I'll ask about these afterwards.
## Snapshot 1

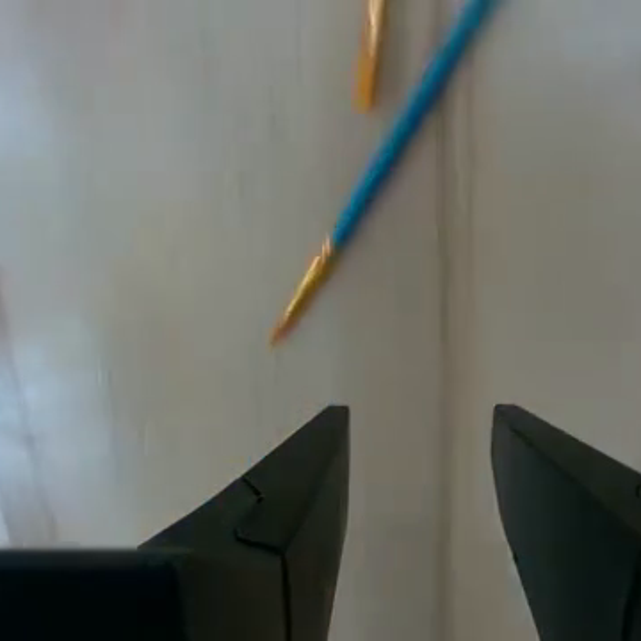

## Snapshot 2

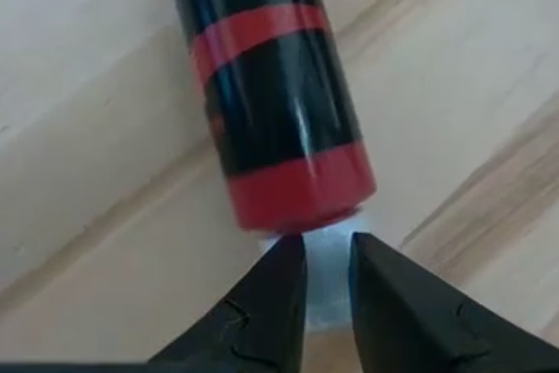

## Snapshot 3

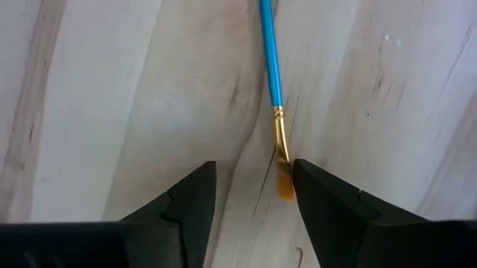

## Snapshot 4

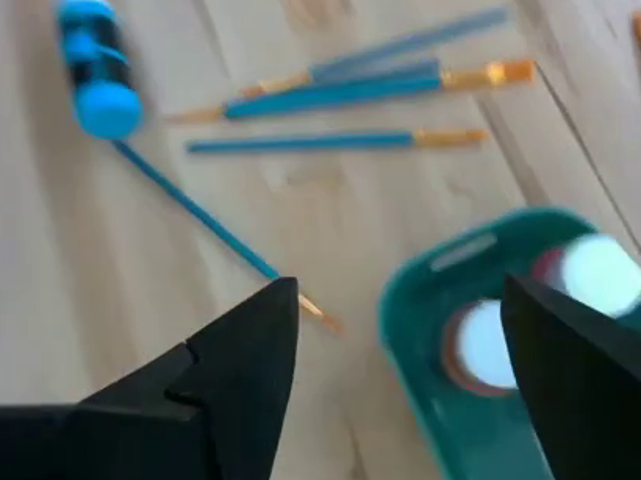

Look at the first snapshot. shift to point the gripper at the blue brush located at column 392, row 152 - left by 0.5 centimeters, up by 4.7 centimeters
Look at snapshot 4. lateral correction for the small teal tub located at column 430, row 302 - right by 2.3 centimeters
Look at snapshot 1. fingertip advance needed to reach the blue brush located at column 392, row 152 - 5.4 centimeters
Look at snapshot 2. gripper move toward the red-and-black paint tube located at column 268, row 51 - left by 1.3 centimeters, up by 4.0 centimeters, forward by 1.4 centimeters
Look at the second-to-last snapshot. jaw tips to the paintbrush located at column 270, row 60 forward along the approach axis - 1.4 centimeters
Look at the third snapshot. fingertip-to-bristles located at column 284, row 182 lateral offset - right by 1.0 centimeters
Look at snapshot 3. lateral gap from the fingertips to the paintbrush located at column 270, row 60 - right by 0.4 centimeters
